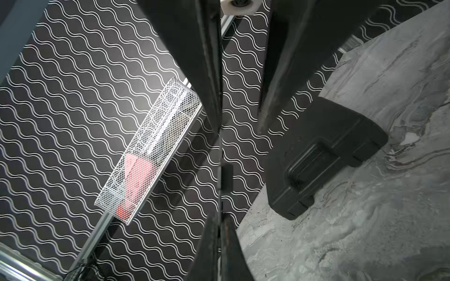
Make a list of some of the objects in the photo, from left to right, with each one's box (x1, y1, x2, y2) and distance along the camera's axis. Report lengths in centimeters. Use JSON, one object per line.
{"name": "white wire mesh basket", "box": [94, 77, 202, 225], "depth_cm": 45.5}
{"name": "black plastic tool case", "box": [265, 97, 388, 220], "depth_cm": 28.0}

